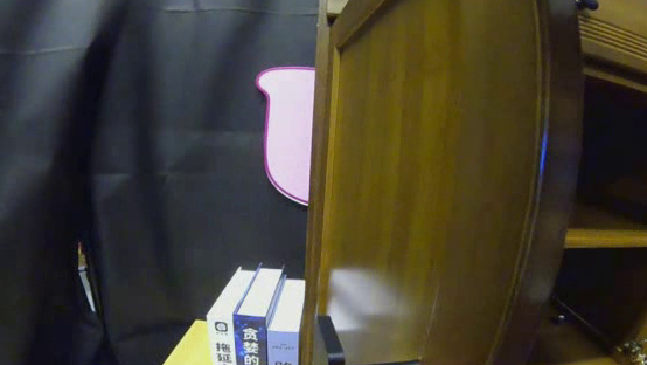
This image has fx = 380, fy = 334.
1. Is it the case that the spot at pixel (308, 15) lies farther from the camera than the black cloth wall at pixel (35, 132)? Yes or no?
yes
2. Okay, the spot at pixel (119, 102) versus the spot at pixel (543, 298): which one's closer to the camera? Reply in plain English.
The spot at pixel (543, 298), by the look of it.
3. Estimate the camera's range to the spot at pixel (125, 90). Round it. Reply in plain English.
Its depth is about 0.59 metres.
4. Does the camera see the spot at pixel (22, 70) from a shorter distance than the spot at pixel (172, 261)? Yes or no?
yes
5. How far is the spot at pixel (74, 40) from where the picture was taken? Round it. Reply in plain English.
Approximately 0.43 metres.
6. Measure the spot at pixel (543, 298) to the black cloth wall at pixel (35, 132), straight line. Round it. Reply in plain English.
It's about 0.55 metres.
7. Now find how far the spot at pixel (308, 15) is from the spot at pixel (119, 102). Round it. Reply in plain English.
Roughly 0.40 metres in a straight line.
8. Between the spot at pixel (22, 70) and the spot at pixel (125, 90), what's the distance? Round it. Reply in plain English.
The distance is about 0.23 metres.
